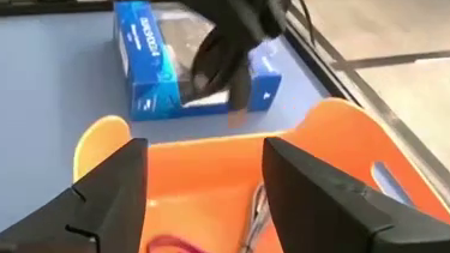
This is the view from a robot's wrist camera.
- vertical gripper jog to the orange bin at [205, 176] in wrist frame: 17 cm down.
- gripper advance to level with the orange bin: 25 cm.
